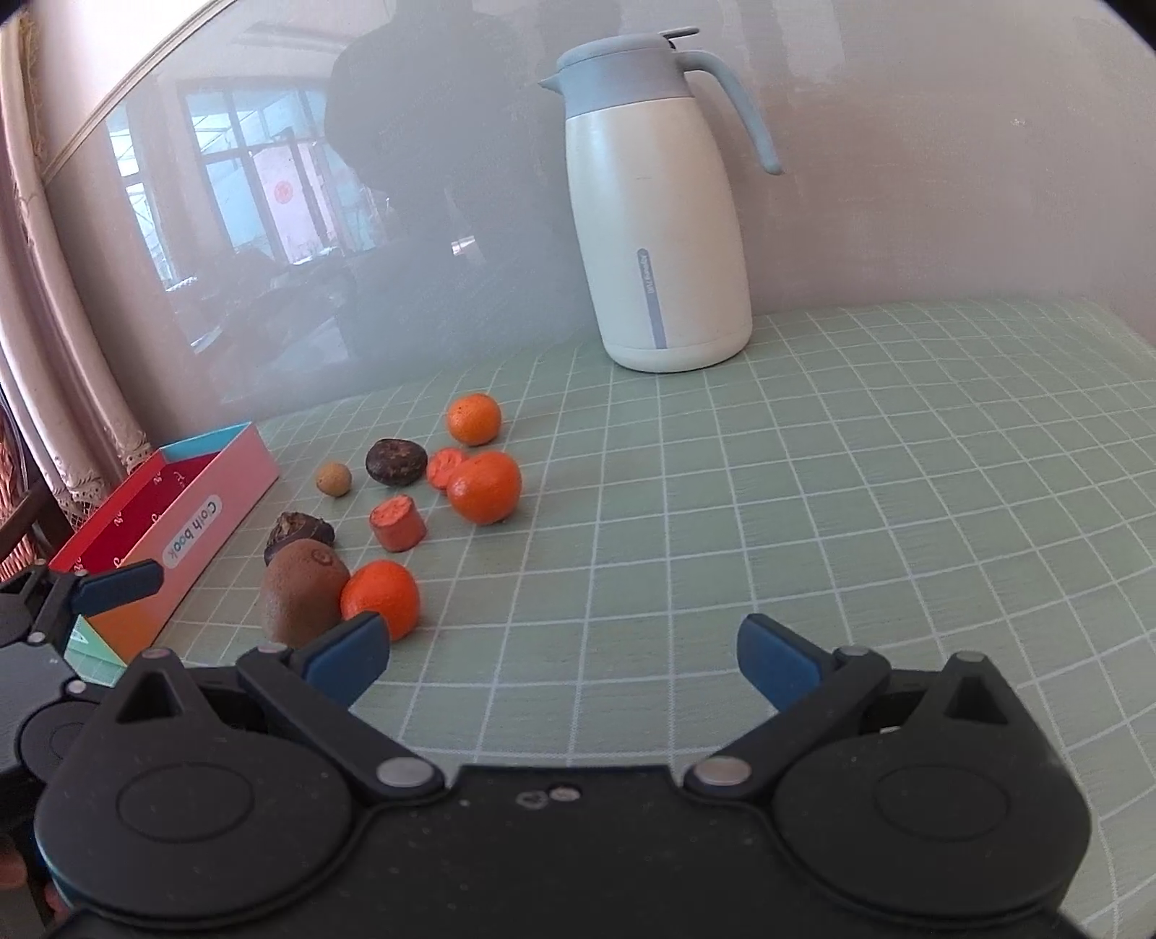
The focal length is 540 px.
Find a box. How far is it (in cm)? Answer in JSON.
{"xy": [174, 513], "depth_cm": 33.6}
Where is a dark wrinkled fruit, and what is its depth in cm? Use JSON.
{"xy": [395, 461], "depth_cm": 37.0}
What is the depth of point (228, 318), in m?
0.582
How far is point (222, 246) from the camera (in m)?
0.524
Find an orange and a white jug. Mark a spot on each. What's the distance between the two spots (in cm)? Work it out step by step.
Orange: pixel (483, 490), depth ≈ 29.7 cm
White jug: pixel (656, 219), depth ≈ 35.1 cm
Offset across the image ≈ 22.5 cm
Depth offset = 35.1 - 29.7 = 5.4 cm
Straight-line distance = √(offset across the image² + depth offset²) = √(22.5² + 5.4²) = 23.1 cm
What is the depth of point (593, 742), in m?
0.189
